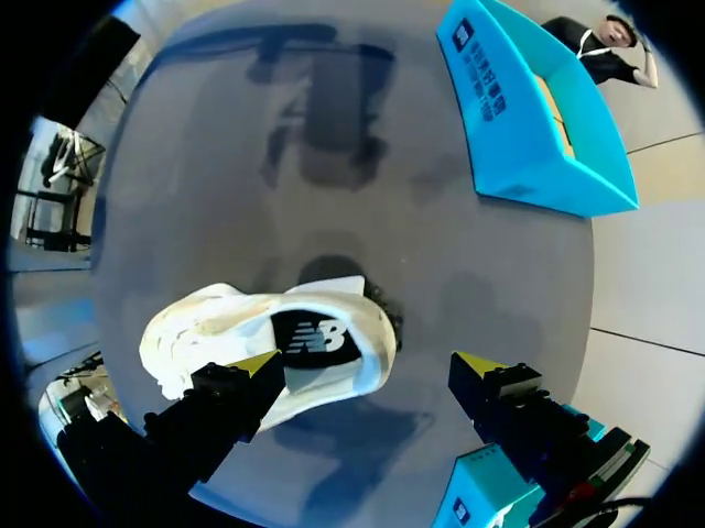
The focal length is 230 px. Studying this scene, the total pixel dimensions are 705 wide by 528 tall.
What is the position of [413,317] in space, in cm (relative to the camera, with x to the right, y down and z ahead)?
(5.1, 5.2, 25.2)

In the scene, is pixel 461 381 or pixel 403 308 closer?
pixel 461 381

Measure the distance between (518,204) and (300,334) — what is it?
1.063 feet

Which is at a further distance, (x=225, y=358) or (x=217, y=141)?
(x=217, y=141)

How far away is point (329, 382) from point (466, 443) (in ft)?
0.943

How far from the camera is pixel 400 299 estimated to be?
0.249 metres

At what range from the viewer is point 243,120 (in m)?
0.218

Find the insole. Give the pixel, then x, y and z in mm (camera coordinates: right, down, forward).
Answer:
[314,337], at (-48, 59, 196)

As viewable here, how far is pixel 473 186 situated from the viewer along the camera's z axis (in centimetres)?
26.1

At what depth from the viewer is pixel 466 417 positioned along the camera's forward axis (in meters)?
0.269

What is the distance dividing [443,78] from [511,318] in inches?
14.75

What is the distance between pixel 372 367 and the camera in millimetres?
131

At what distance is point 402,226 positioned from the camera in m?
0.248

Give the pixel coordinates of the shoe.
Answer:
(186,330)

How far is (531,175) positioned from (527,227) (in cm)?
12.4

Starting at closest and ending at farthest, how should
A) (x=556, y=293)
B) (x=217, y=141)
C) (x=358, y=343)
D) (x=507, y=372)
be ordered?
(x=507, y=372), (x=358, y=343), (x=217, y=141), (x=556, y=293)

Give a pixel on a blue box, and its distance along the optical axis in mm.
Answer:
(529, 121), 146 mm

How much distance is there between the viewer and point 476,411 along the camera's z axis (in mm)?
75

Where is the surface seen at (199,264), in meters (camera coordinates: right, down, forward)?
(-0.194, -0.007, 0.216)

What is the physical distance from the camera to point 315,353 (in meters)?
0.195
